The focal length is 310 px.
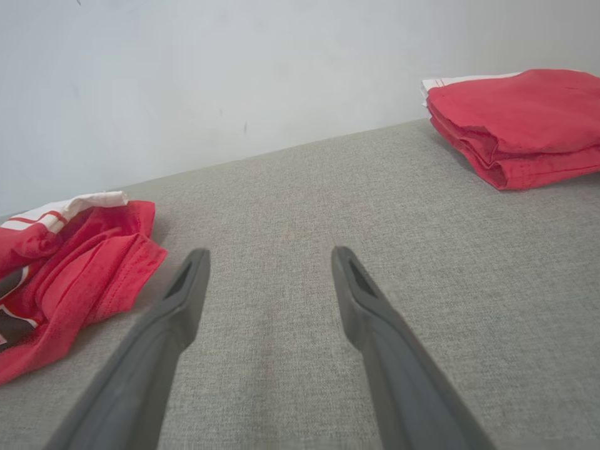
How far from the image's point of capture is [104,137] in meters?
0.551

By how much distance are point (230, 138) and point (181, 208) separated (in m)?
0.291

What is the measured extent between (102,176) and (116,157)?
2.25 inches

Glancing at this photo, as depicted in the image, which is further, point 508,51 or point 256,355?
point 508,51

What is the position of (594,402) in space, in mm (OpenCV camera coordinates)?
(115, 69, 112)

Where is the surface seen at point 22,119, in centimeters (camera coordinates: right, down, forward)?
(-51.6, -19.8, 53.3)

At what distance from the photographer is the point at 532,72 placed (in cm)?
28.2

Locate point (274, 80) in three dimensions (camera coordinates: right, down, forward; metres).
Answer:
(-0.043, -0.233, 0.509)

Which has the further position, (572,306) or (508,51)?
(508,51)

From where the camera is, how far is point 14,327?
0.561 feet

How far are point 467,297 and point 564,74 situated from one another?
0.844 feet

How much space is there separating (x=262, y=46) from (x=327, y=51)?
3.91 inches

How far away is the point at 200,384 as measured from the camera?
0.145 meters

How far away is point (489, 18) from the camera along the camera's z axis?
46.4 centimetres

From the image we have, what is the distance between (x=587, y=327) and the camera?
13.6cm

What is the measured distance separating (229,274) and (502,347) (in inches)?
6.18

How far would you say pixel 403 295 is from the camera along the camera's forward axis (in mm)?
165

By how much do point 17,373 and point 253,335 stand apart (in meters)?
0.144

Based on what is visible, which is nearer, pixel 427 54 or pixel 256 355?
pixel 256 355

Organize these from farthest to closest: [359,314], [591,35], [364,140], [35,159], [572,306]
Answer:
[35,159]
[591,35]
[364,140]
[572,306]
[359,314]

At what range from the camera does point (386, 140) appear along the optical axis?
0.344m

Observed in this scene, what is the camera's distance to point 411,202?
23.1 centimetres

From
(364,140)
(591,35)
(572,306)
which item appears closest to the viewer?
(572,306)
